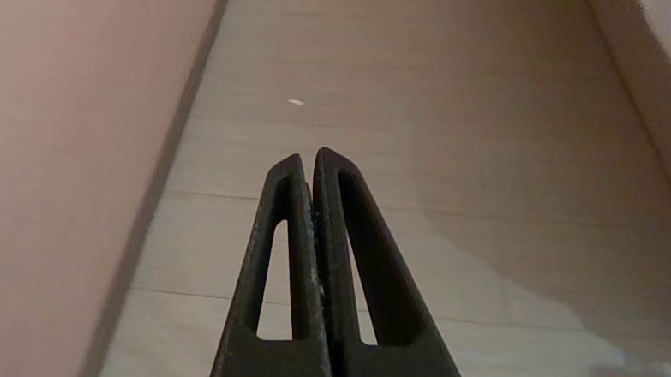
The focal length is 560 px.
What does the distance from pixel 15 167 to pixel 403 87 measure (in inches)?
32.43

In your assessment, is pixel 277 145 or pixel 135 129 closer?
pixel 135 129

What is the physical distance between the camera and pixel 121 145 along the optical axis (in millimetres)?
787

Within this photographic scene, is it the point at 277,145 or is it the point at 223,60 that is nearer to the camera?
the point at 277,145

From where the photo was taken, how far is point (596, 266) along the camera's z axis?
3.028 feet

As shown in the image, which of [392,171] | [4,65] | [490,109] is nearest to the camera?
[4,65]

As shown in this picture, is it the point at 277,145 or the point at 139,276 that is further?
the point at 277,145

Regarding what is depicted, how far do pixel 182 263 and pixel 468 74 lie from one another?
0.715 meters

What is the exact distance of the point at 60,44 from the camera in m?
0.591

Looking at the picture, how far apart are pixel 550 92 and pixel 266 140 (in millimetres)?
580

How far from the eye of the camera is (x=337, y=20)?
1.327 m

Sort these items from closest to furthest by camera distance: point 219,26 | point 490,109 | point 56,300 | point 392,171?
point 56,300
point 392,171
point 490,109
point 219,26

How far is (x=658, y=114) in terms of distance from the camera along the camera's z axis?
108.8 centimetres

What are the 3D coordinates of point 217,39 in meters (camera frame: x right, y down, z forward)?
(-0.274, -0.341, 1.268)

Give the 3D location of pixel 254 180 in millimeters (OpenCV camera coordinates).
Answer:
(-149, -14, 1000)

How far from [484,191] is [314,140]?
31.5 centimetres

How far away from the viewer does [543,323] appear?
33.54 inches

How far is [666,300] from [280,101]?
73.1 centimetres

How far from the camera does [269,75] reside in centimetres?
119.4

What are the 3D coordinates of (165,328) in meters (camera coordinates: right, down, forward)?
(-0.254, 0.210, 0.808)

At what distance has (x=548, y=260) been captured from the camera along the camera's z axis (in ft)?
3.036

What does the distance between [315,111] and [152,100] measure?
0.341 m

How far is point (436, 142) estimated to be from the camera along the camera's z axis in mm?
1084
